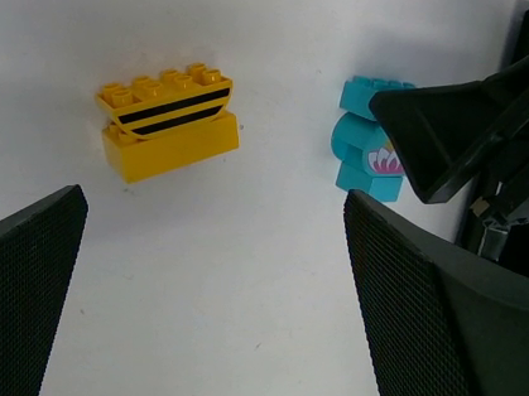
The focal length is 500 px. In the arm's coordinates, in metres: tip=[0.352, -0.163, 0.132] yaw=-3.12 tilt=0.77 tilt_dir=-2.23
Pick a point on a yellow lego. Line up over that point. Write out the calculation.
Yellow lego: pixel (169, 122)
Where the gripper would land: (117, 123)
Error right in the image ≈ 0.025 m
Error up in the image ≈ -0.004 m
Image right, in the arm's axes = (cos(yaw), sin(yaw)) = (cos(-3.12), sin(-3.12)) = (-1.000, -0.022)
Image up, in the arm's axes = (-sin(yaw), cos(yaw)) = (0.022, -1.000)
Move = error right × image right + error up × image up = 0.025 × (-1.000, -0.022) + (-0.004) × (0.022, -1.000) = (-0.025, 0.003) m
Target = tip + move = (0.352, -0.163) + (-0.025, 0.003) = (0.327, -0.160) m
Length of the move = √((-0.025)² + 0.003²) = 0.025 m
Lined up to begin with (within 0.02 m)? 0.025 ≥ 0.02, so no
